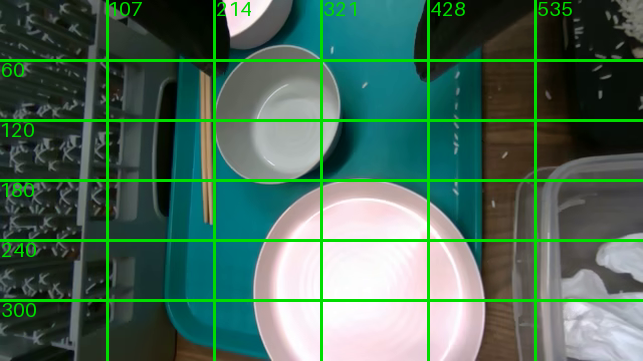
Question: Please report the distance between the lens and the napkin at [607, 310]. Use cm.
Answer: 20.4 cm

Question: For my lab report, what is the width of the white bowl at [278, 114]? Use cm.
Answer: 11.5 cm

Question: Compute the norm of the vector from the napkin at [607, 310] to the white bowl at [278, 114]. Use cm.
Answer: 29.2 cm

